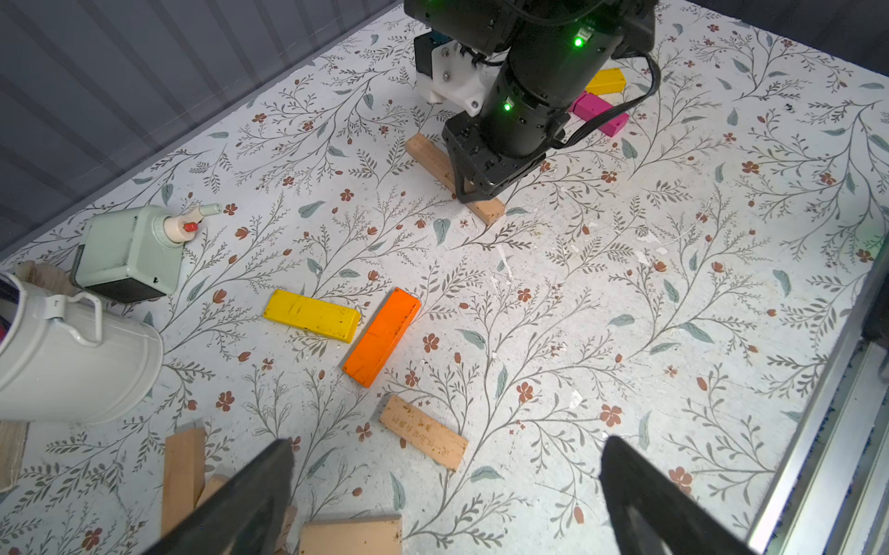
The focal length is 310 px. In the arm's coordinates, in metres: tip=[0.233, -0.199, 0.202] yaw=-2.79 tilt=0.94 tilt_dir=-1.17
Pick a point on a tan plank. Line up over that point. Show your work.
Tan plank: pixel (427, 434)
Where the gripper would land: (458, 446)
Error right in the image ≈ -0.025 m
Error up in the image ≈ 0.008 m
Image right, in the arm's axes = (cos(yaw), sin(yaw)) = (cos(-2.79), sin(-2.79)) = (-0.939, -0.344)
Image up, in the arm's axes = (-sin(yaw), cos(yaw)) = (0.344, -0.939)
Move = error right · image right + error up · image up = -0.025 · (-0.939, -0.344) + 0.008 · (0.344, -0.939) = (0.026, 0.001) m
Target = tip + move = (0.233, -0.199) + (0.026, 0.001) = (0.259, -0.198) m
Distance to move = √(0.026² + 0.001²) = 0.026 m
Lined up before moving (within 0.02 m)? 0.026 ≥ 0.02, so no
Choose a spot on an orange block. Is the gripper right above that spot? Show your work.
Orange block: pixel (387, 328)
Where the gripper would land: (458, 446)
Error right in the image ≈ -0.064 m
Error up in the image ≈ 0.092 m
Image right, in the arm's axes = (cos(yaw), sin(yaw)) = (cos(-2.79), sin(-2.79)) = (-0.939, -0.344)
Image up, in the arm's axes = (-sin(yaw), cos(yaw)) = (0.344, -0.939)
Move = error right · image right + error up · image up = -0.064 · (-0.939, -0.344) + 0.092 · (0.344, -0.939) = (0.092, -0.064) m
Target = tip + move = (0.233, -0.199) + (0.092, -0.064) = (0.325, -0.263) m
Distance to move = √(0.092² + (-0.064)²) = 0.112 m
Lined up (within 0.02 m)? 0.112 ≥ 0.02, so no
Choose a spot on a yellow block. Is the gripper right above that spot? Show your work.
Yellow block: pixel (291, 309)
Where the gripper would land: (458, 446)
Error right in the image ≈ -0.159 m
Error up in the image ≈ 0.112 m
Image right, in the arm's axes = (cos(yaw), sin(yaw)) = (cos(-2.79), sin(-2.79)) = (-0.939, -0.344)
Image up, in the arm's axes = (-sin(yaw), cos(yaw)) = (0.344, -0.939)
Move = error right · image right + error up · image up = -0.159 · (-0.939, -0.344) + 0.112 · (0.344, -0.939) = (0.188, -0.050) m
Target = tip + move = (0.233, -0.199) + (0.188, -0.050) = (0.421, -0.249) m
Distance to move = √(0.188² + (-0.050)²) = 0.195 m
Lined up (within 0.02 m)? 0.195 ≥ 0.02, so no
